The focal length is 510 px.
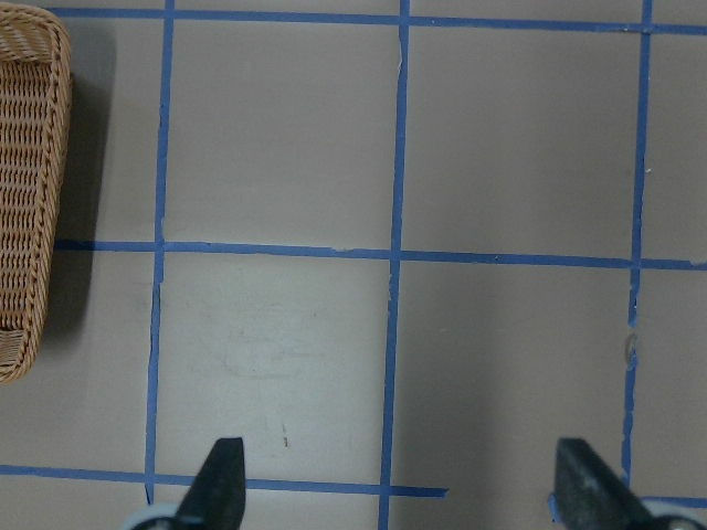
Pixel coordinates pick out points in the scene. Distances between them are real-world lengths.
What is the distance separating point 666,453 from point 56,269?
2.121 feet

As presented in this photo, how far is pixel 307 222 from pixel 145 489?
0.320 meters

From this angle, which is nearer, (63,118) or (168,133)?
(63,118)

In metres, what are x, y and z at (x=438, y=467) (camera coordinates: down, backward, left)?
(0.203, -0.517, -0.082)

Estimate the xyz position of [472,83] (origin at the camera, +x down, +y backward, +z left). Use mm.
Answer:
(-186, -518, -117)

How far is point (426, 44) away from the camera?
519mm

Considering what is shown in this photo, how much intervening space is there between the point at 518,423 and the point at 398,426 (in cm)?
12.1

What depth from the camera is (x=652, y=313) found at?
51.4 centimetres

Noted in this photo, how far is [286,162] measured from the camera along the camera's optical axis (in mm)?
522

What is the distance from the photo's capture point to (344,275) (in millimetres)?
520

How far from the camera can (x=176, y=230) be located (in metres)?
0.523

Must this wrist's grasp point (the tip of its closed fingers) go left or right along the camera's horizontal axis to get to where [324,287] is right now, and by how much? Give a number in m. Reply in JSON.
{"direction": "left", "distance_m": 0.045}

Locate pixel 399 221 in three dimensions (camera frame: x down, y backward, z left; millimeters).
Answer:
(-46, -519, -44)

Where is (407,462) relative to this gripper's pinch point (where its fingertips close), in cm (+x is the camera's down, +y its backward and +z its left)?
(14.0, -35.8, -3.9)

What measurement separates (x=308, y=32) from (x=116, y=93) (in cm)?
20.7

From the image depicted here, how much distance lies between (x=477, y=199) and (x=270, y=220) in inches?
8.33

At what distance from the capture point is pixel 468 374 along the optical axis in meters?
0.517

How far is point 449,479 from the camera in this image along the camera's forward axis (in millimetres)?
517

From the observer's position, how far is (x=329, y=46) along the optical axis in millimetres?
521

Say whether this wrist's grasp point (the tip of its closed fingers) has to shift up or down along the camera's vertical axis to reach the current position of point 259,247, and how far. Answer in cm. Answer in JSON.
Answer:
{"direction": "up", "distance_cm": 7.7}

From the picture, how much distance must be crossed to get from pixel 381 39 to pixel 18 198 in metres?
0.401

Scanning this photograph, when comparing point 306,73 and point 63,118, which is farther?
point 306,73

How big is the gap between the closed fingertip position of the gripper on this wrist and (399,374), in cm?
36.3

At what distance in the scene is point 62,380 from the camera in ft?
1.722
